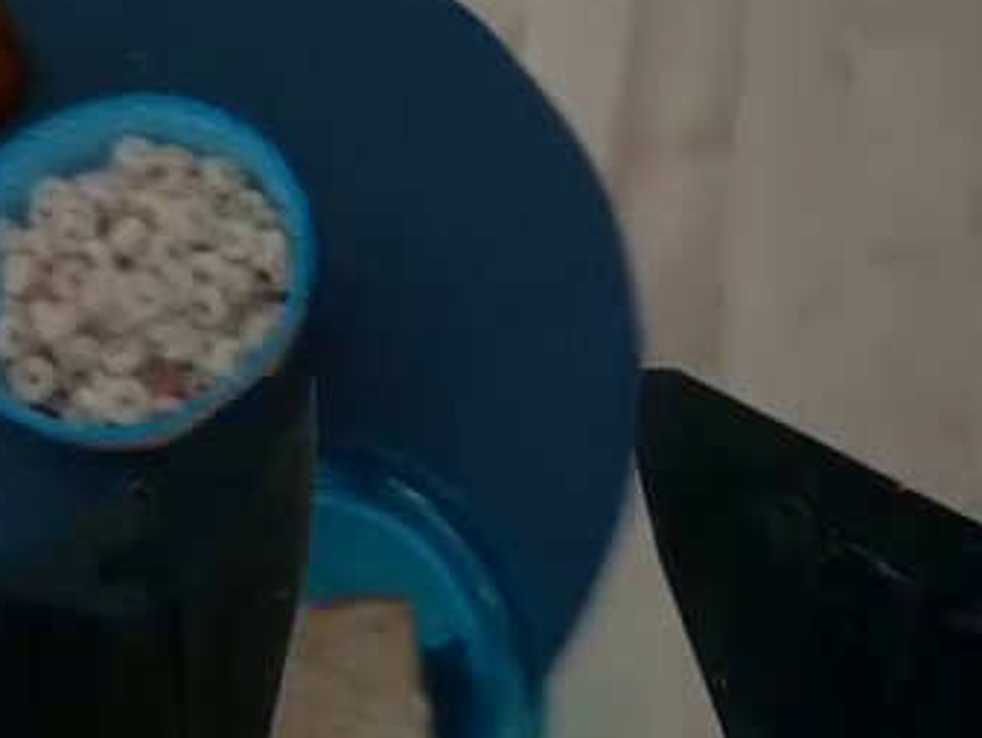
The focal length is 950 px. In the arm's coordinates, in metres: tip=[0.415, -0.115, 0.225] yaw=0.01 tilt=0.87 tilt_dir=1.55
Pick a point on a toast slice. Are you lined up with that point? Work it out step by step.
Toast slice: pixel (348, 695)
Spot straight below the gripper: (418, 656)
Gap right in the image ≈ -0.022 m
Gap up in the image ≈ -0.011 m
Image right, in the arm's axes = (cos(yaw), sin(yaw)) = (cos(0.01), sin(0.01)) = (1.000, 0.010)
Image up, in the arm's axes = (-sin(yaw), cos(yaw)) = (-0.010, 1.000)
Move = gap right · image right + gap up · image up = -0.022 · (1.000, 0.010) + (-0.011) · (-0.010, 1.000) = (-0.022, -0.011) m
New position = tip + move = (0.415, -0.115) + (-0.022, -0.011) = (0.393, -0.126) m
Length of the move = √((-0.022)² + (-0.011)²) = 0.025 m
Lined up (within 0.02 m)? 0.025 ≥ 0.02, so no
